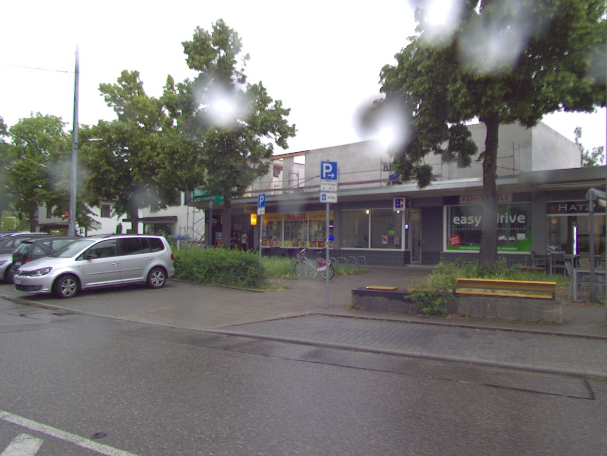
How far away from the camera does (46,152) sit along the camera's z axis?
39395 mm

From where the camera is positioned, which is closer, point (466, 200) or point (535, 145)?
point (535, 145)

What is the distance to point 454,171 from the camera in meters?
20.7

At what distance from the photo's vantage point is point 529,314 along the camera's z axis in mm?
8411

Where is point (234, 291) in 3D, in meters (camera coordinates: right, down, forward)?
(-2.02, 1.83, 13.82)

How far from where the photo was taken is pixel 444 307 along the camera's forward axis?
8982 mm

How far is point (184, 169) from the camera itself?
20538 mm

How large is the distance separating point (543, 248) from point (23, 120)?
3882 centimetres

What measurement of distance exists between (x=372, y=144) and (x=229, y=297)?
14261 mm

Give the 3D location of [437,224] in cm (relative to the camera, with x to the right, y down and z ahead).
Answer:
(674, -18, 2322)

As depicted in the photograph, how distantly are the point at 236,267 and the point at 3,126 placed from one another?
2842 centimetres

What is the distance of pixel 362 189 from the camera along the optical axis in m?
22.6

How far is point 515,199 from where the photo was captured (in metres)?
19.2

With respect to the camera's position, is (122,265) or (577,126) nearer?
(122,265)

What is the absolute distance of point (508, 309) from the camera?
8.54m

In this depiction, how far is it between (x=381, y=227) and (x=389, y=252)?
1425 mm

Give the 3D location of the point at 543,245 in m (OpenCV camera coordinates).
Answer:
(9.58, 0.69, 18.46)

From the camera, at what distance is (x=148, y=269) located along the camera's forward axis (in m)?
14.1

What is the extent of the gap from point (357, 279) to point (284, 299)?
603cm

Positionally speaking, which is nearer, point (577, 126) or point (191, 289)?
point (191, 289)

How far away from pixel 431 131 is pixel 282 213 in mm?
16246

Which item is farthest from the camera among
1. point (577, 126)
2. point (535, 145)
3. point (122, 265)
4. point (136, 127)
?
point (577, 126)

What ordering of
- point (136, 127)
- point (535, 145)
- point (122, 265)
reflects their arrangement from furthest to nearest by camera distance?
point (136, 127) > point (535, 145) > point (122, 265)
